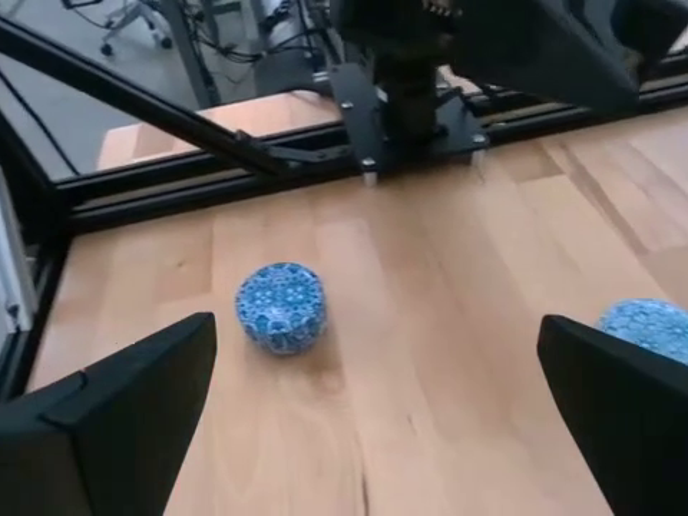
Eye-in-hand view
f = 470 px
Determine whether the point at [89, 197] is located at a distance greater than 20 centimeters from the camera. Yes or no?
Yes.
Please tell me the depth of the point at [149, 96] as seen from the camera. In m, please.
About 0.378 meters.
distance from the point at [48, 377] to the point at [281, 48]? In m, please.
About 2.222 meters.
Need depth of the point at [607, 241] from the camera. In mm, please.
About 369 millimeters.
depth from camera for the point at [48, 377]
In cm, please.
About 34.5 centimeters.
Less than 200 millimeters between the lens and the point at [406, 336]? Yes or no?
No.
